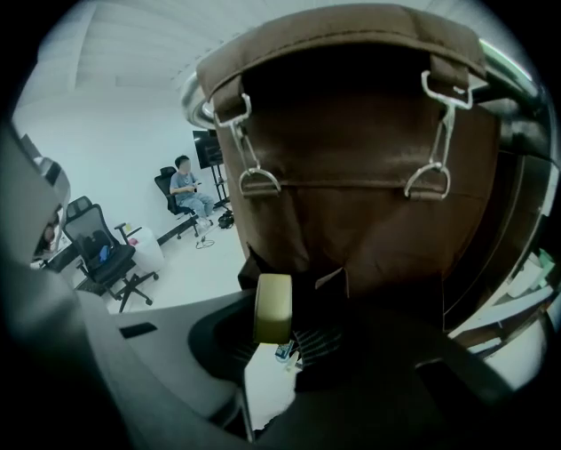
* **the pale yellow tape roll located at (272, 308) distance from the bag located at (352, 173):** 4 inches.
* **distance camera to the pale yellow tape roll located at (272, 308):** 3 inches.
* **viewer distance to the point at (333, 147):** 3 inches.
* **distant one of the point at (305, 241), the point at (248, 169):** The point at (305, 241).
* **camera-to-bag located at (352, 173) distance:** 3 inches.
